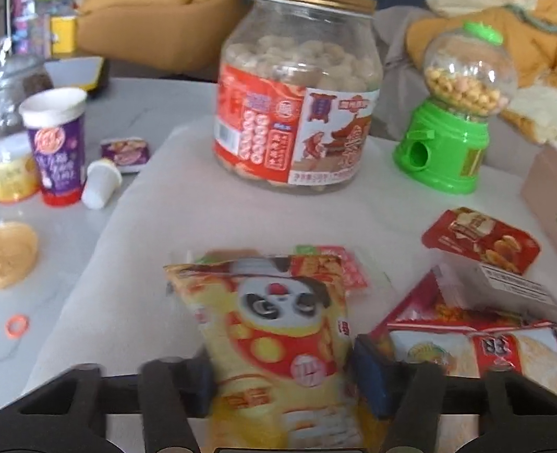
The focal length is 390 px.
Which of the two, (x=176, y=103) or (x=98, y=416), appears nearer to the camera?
(x=98, y=416)

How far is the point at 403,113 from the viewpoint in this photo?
1.157 meters

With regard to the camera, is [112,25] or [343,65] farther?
[112,25]

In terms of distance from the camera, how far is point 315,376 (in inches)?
4.40

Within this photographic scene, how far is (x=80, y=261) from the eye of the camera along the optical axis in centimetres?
34.8

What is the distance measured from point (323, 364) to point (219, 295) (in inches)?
1.58

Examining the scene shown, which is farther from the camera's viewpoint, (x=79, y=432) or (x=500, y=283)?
(x=500, y=283)

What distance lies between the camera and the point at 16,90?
1.273 ft

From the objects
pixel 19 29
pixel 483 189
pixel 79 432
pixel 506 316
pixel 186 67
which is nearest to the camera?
pixel 79 432

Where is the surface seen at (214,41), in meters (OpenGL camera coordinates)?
(-0.257, 0.740, -1.422)

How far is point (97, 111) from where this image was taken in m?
0.637

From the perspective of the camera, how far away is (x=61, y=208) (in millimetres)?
407

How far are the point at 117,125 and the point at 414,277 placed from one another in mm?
553

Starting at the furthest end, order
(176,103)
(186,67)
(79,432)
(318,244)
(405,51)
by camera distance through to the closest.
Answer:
(186,67), (405,51), (176,103), (318,244), (79,432)

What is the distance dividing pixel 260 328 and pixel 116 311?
0.275 ft

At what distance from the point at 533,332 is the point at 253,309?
0.128m

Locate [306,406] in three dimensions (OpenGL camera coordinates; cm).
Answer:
(0.8, -5.3, -10.5)

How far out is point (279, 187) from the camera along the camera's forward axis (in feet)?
0.896

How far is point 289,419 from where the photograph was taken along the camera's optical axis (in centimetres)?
10.3

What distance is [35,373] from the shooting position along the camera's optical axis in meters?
0.133

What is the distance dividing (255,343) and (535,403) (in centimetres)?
8.0

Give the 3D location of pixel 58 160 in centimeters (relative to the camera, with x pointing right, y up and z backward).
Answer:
(-24.3, 7.6, -37.8)

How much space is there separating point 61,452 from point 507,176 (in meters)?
0.441
